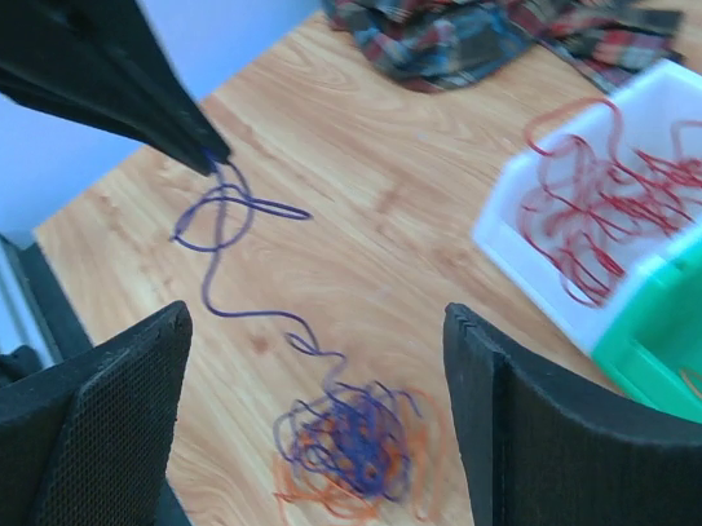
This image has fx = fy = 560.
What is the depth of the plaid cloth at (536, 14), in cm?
59.5
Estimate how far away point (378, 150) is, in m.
0.54
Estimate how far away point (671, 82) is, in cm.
38.5
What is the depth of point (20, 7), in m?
0.13
